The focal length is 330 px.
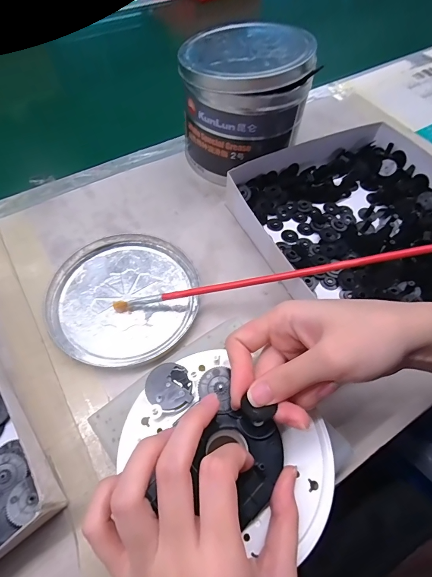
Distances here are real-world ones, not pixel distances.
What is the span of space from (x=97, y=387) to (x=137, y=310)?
70 millimetres

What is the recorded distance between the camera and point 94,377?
0.25 metres

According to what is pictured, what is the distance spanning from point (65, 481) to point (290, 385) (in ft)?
0.55

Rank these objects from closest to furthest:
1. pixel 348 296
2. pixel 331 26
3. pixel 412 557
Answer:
pixel 348 296
pixel 412 557
pixel 331 26

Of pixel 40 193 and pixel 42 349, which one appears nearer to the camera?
pixel 42 349

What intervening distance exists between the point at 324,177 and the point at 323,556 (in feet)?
1.27

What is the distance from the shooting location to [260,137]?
338 millimetres

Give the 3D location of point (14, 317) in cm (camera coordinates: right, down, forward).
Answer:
(-17.2, 2.5, 27.8)

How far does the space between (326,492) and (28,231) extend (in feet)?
1.09

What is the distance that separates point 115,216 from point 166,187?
6.6 cm

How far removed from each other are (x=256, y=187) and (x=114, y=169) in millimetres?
165

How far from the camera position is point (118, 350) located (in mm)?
264

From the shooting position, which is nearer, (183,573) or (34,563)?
(183,573)

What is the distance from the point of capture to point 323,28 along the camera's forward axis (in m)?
1.81

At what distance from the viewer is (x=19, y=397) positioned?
242 mm

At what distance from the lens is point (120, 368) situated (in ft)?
0.85

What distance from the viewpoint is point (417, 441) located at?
0.48 meters

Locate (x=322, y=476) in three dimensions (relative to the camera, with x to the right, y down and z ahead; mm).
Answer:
(61, 109, 187)

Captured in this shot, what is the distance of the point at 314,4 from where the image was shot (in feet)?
5.49

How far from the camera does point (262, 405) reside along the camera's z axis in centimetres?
17.6

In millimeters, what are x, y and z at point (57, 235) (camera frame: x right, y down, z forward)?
(-157, -52, 322)

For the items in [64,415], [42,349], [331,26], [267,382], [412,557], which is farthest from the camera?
[331,26]

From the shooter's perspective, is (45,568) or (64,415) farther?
(64,415)
